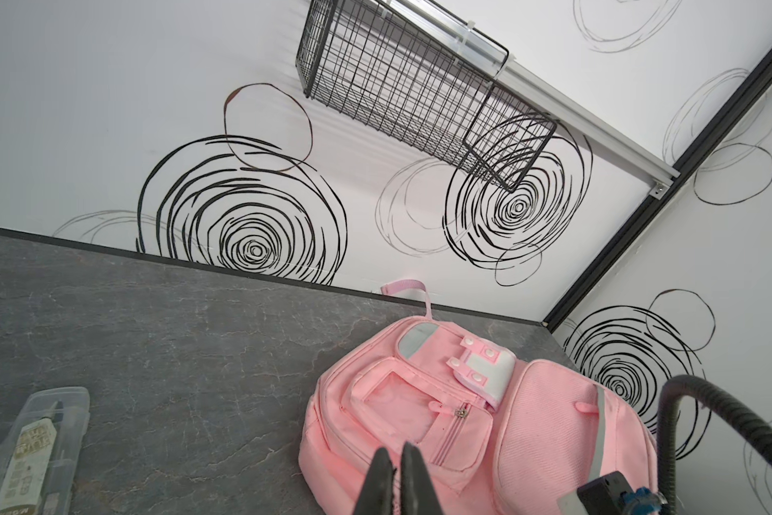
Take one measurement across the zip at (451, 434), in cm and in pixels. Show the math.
Physical size: about 7.6 cm
Edges: (437, 465), (467, 402)
Size in the image = sqrt((467 - 437)^2 + (465 - 402)^2) = 70 px
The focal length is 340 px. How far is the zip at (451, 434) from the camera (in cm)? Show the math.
Depth = focal length * physical size / size in the image = 340 * 7.6 / 70 = 36.9 cm
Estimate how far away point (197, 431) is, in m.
0.351
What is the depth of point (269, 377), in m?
0.432
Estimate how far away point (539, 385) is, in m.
0.407
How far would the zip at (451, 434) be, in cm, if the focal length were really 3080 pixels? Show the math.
Depth = focal length * physical size / size in the image = 3080 * 7.6 / 70 = 334.4 cm
